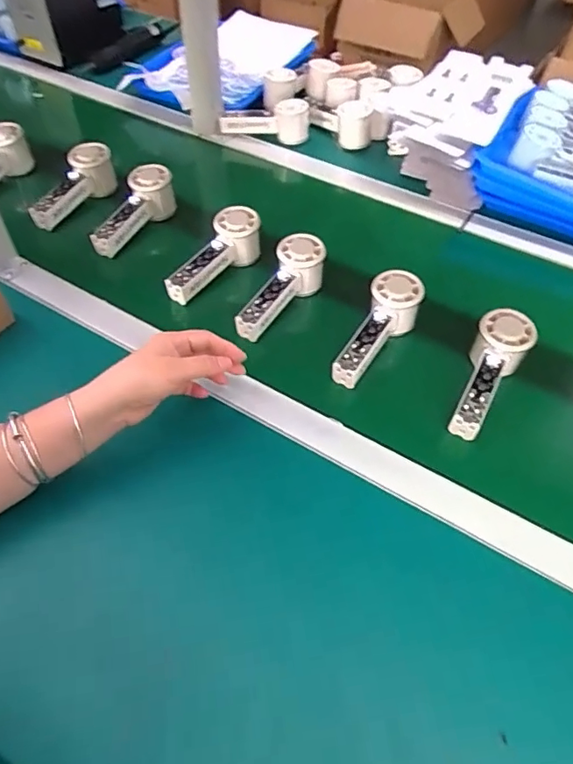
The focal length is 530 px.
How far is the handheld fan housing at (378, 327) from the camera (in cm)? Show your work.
Endpoints: (408, 271), (351, 389)
Actual size: about 15.0 cm
Size in pixels = sqrt((408 - 351)^2 + (389 - 271)^2) = 131 px
Depth = focal length * actual size / size in pixels = 530 * 15.0 / 131 = 60.7 cm
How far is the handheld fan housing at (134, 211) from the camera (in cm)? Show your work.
Endpoints: (89, 237), (172, 178)
Actual size: about 14.3 cm
Size in pixels = sqrt((172 - 89)^2 + (237 - 178)^2) = 102 px
Depth = focal length * actual size / size in pixels = 530 * 14.3 / 102 = 74.3 cm
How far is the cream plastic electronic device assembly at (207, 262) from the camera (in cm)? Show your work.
Endpoints: (255, 211), (181, 306)
Actual size: about 15.6 cm
Size in pixels = sqrt((255 - 181)^2 + (306 - 211)^2) = 120 px
Depth = focal length * actual size / size in pixels = 530 * 15.6 / 120 = 68.9 cm
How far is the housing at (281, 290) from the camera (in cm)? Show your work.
Endpoints: (315, 236), (252, 343)
Actual size: about 15.2 cm
Size in pixels = sqrt((315 - 252)^2 + (343 - 236)^2) = 124 px
Depth = focal length * actual size / size in pixels = 530 * 15.2 / 124 = 65.0 cm
